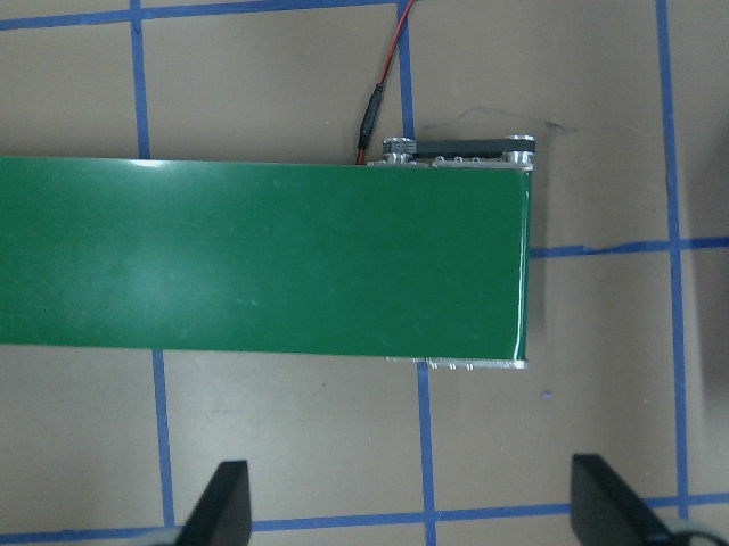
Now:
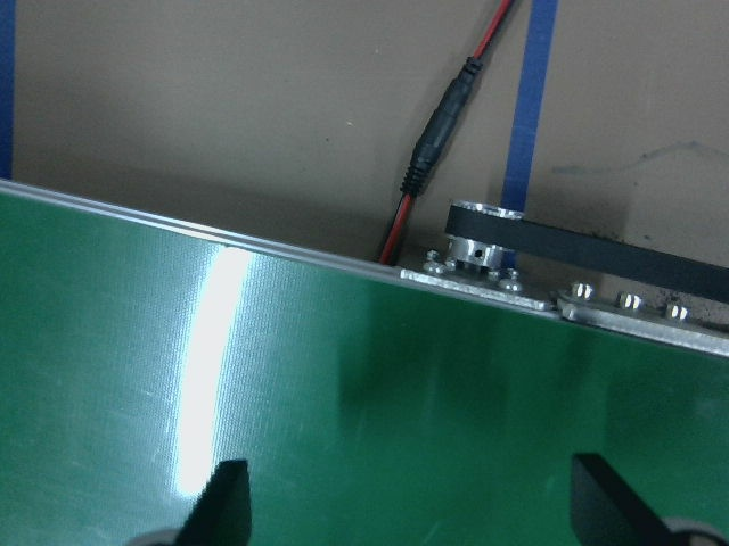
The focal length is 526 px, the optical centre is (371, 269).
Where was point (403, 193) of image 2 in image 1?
[359, 149]
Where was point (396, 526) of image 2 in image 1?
[387, 270]
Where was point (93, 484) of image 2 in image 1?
[248, 288]
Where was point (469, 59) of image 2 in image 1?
[377, 85]
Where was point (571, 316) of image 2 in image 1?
[436, 166]
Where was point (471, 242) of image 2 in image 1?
[394, 154]
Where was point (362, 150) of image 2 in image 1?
[335, 133]
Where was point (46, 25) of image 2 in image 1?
[163, 97]
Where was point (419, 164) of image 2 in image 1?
[364, 133]
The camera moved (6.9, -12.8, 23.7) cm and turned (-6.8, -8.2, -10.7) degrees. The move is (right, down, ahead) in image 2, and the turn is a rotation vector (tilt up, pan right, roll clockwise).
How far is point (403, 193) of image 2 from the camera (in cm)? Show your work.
Same point in image 1: (359, 149)
Lens distortion: small
Without the rotation = (359, 149) rotated by (6.8, 8.2, 10.7) degrees = (465, 87)
Parallax in y = 87 − 193 = -106 px
Pixels from centre = 87 − 269 = -182 px
Depth = (focal length × move down − pixels from centre × move ahead) / parallax = (526 × (-12.8) − (-182) × 23.7) / (-106) = (-6732.8 − (-4313.4)) / (-106) = -2419.4 / (-106) = 22.8 cm
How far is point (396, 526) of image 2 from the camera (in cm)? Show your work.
Same point in image 1: (387, 270)
Lens distortion: small
Without the rotation = (387, 270) rotated by (6.8, 8.2, 10.7) degrees = (469, 217)
Parallax in y = 217 − 526 = -309 px
Pixels from centre = 217 − 269 = -52 px
Depth = (focal length × move down − pixels from centre × move ahead) / parallax = (526 × (-12.8) − (-52) × 23.7) / (-309) = (-6732.8 − (-1232.4)) / (-309) = -5500.4 / (-309) = 17.8 cm
